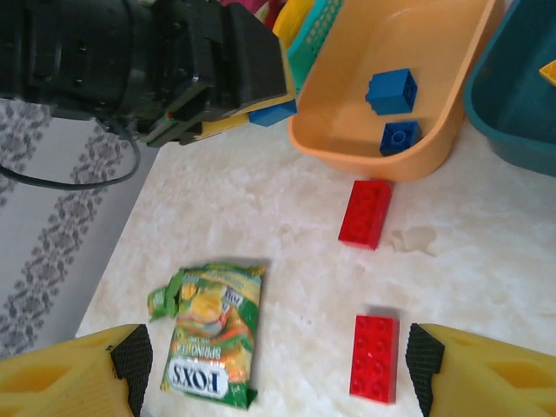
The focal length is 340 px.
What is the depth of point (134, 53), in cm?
15.4
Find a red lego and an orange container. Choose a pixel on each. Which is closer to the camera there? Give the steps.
Red lego: pixel (377, 334), depth ≈ 27.6 cm
Orange container: pixel (435, 38), depth ≈ 37.0 cm
Comparison: 27.6 < 37.0
Answer: red lego
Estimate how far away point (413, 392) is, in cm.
26.2
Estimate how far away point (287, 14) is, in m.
0.447
